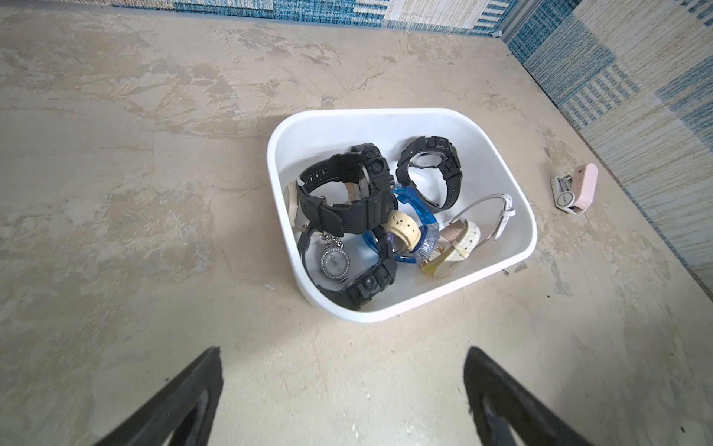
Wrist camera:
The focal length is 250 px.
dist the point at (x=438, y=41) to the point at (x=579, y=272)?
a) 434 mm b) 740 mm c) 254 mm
a) 434 mm
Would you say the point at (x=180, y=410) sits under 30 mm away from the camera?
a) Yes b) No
b) No
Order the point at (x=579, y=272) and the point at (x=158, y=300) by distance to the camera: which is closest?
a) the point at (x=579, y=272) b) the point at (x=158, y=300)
b) the point at (x=158, y=300)
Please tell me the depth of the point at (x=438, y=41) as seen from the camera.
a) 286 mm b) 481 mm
b) 481 mm
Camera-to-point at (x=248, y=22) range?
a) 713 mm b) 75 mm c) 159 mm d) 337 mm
d) 337 mm
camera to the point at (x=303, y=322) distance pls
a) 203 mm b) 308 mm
a) 203 mm
